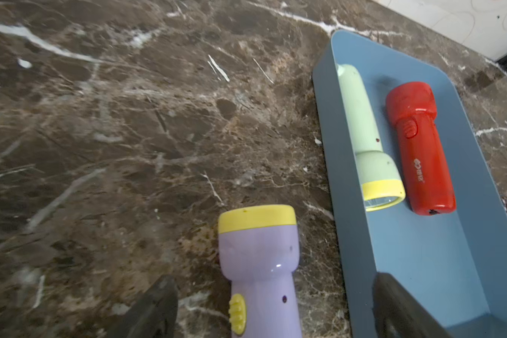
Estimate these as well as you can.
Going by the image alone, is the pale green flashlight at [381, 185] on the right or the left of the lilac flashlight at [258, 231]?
Right.

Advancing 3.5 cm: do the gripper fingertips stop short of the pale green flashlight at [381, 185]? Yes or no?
Yes.

